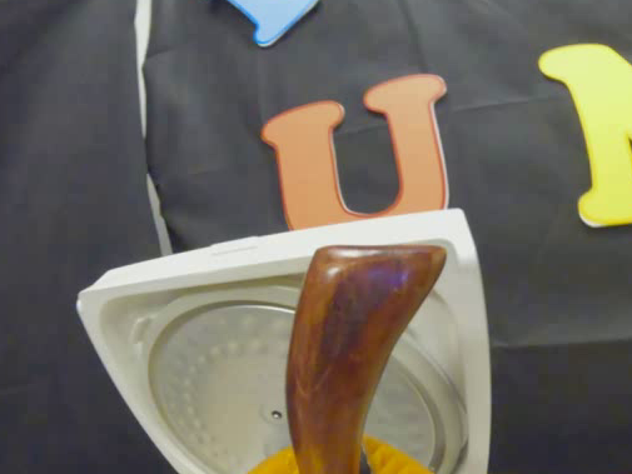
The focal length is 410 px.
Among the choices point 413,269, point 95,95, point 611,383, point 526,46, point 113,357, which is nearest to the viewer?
point 413,269

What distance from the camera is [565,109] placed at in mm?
437

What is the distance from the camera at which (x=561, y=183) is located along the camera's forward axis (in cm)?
44.5

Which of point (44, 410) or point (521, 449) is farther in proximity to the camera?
point (44, 410)

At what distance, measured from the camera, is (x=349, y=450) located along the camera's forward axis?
0.088 meters

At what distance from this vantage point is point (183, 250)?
69.9 cm

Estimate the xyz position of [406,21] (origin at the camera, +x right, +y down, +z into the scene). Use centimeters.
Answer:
(13.2, -38.1, 52.7)

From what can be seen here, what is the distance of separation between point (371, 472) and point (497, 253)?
1.457ft

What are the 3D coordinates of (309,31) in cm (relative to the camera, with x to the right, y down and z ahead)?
(-1.4, -39.4, 59.6)

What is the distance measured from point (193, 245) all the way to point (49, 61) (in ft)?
1.794

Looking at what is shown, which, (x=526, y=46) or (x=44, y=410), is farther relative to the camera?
(x=44, y=410)

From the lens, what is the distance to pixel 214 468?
7.32 inches

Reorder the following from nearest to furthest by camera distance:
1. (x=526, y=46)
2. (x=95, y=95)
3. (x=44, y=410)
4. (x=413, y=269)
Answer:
1. (x=413, y=269)
2. (x=526, y=46)
3. (x=44, y=410)
4. (x=95, y=95)

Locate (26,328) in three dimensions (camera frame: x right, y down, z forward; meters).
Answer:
(-0.484, 0.154, 0.526)

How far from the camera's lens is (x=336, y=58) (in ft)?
1.902

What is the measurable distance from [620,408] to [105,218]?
88.6 centimetres

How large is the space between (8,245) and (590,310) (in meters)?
0.882

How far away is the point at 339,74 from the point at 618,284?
0.521 meters

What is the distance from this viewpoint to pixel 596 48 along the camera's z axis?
39.9 cm

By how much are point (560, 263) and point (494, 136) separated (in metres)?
0.205

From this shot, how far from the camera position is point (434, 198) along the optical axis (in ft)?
1.719

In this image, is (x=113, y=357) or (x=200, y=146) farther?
(x=200, y=146)

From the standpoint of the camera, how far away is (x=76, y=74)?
0.641 m
